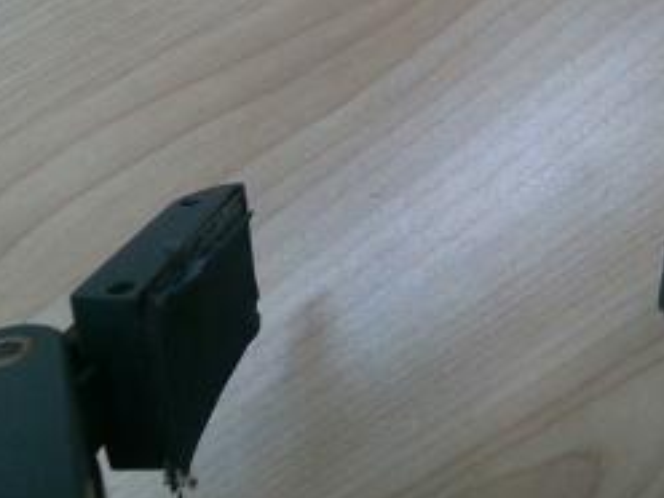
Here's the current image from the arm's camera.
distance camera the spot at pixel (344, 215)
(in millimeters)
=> 137 mm.
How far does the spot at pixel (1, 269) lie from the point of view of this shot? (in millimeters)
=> 146 mm.
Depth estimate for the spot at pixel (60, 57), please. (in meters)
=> 0.163 m.
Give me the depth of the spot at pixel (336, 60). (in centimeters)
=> 15.1 cm.
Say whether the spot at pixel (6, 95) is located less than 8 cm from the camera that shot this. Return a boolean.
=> False
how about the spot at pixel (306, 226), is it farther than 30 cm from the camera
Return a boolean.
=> False
